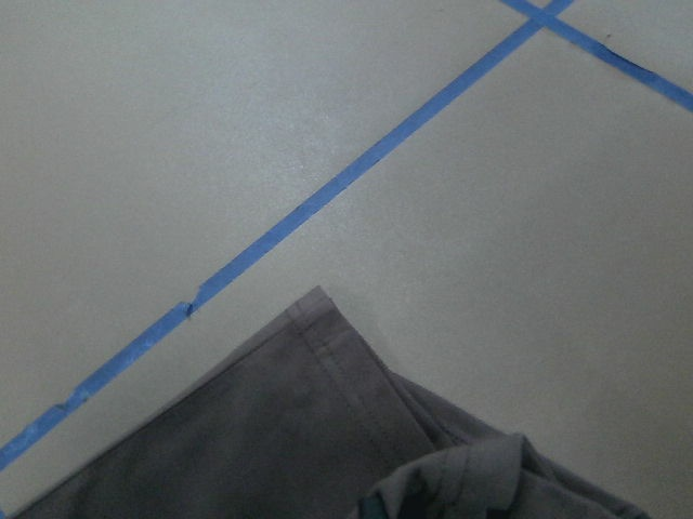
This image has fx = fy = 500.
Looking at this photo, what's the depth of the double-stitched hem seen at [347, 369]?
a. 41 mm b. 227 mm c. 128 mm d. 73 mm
b. 227 mm

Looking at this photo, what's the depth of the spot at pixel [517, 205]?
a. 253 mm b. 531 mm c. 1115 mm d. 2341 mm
a. 253 mm

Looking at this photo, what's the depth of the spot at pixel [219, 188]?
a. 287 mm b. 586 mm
a. 287 mm

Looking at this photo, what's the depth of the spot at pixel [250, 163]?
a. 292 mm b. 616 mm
a. 292 mm

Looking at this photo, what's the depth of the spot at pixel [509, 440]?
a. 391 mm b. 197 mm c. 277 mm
b. 197 mm

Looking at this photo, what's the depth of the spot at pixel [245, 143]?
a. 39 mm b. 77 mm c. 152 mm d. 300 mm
d. 300 mm

